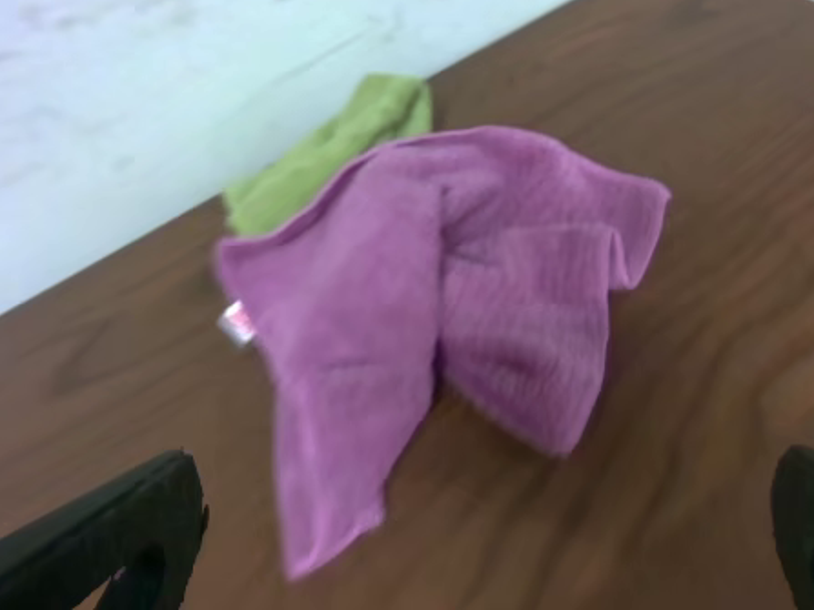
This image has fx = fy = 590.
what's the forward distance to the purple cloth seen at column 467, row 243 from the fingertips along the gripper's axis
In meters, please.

0.226

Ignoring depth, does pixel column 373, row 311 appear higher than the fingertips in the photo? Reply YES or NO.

YES

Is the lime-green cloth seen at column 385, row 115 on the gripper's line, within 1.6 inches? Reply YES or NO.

NO

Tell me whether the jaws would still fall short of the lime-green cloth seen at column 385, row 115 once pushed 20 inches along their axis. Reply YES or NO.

NO

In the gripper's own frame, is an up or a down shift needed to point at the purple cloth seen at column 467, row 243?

down

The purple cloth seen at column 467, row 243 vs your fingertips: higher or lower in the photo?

higher

